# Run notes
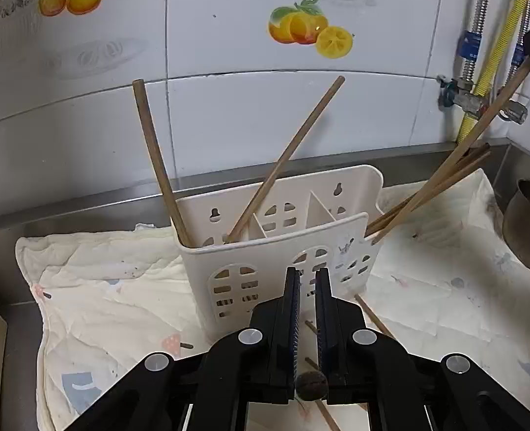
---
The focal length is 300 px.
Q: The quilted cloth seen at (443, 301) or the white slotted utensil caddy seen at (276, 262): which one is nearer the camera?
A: the white slotted utensil caddy
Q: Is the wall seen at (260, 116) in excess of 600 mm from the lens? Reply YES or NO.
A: NO
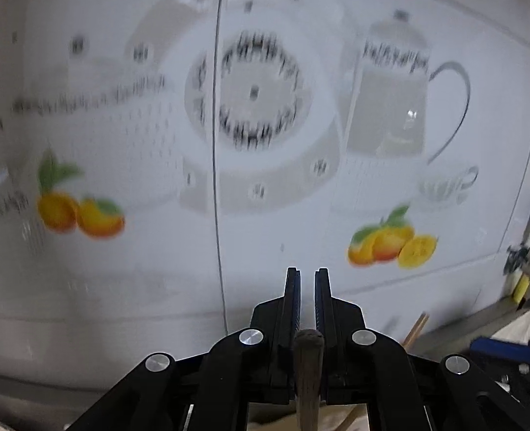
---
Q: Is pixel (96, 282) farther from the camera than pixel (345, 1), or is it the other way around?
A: pixel (96, 282)
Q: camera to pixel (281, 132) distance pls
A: approximately 177 mm
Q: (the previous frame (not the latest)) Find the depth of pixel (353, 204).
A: approximately 313 mm
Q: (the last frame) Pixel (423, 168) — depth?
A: approximately 211 mm
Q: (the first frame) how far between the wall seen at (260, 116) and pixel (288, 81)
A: approximately 48 mm
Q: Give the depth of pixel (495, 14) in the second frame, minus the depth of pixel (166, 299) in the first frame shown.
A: -162 mm
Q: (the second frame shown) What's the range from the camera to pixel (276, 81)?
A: approximately 162 mm
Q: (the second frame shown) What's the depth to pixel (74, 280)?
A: approximately 191 mm
